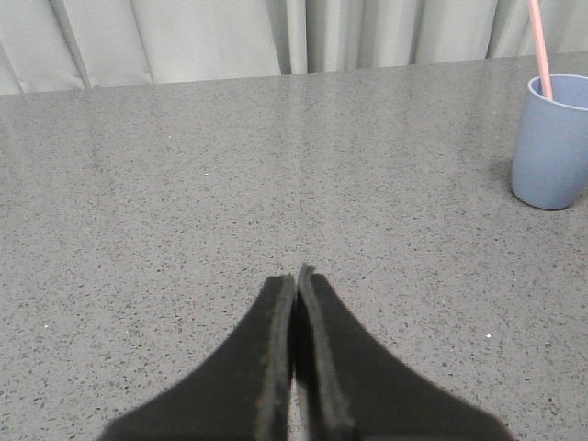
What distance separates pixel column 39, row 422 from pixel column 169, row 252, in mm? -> 149 millimetres
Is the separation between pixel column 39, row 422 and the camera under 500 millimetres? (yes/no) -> yes
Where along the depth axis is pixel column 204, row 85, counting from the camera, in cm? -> 67.4 centimetres
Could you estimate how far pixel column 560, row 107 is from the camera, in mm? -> 353 millimetres
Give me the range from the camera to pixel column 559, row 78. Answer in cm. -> 40.3 centimetres
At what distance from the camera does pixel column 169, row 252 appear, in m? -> 0.376 metres
